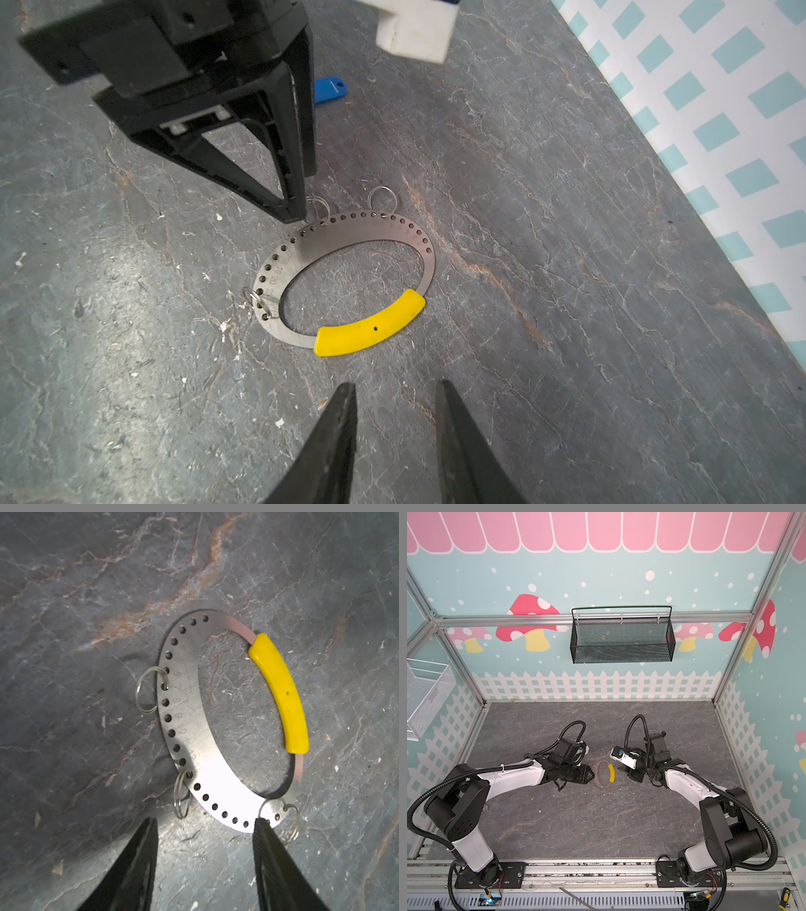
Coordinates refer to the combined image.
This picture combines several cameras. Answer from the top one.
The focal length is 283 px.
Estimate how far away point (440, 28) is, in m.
0.11
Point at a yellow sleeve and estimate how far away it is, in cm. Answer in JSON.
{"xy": [369, 331], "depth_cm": 19.1}
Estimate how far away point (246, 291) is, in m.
0.19
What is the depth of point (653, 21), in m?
0.36
